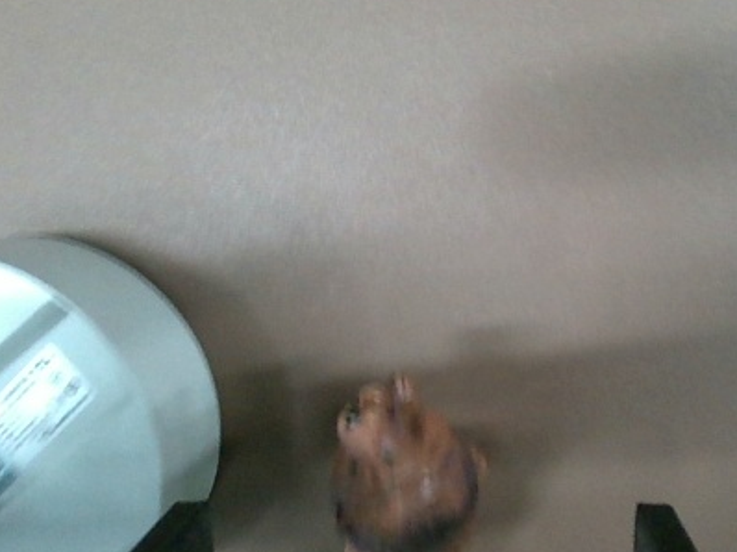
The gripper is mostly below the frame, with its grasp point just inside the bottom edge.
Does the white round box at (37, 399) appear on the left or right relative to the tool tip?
For alignment with the white round box at (37, 399), the direction of travel is left.
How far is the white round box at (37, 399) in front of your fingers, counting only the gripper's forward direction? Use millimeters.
The along-axis distance from the fingertips to the white round box at (37, 399) works out to 39 mm.
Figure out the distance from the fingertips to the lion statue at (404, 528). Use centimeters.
Straight-line range from the fingertips to the lion statue at (404, 528): 1.8 cm.
